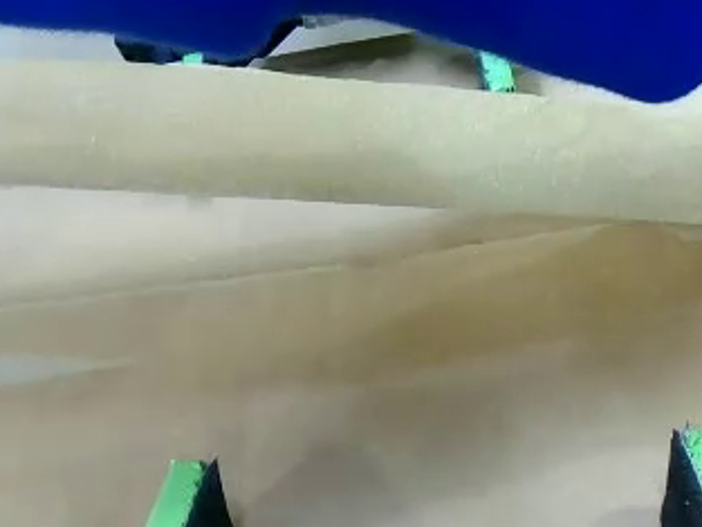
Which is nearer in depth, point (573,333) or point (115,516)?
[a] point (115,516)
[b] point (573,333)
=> a
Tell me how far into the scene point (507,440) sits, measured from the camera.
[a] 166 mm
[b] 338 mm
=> a
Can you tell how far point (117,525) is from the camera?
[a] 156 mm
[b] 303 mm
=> a
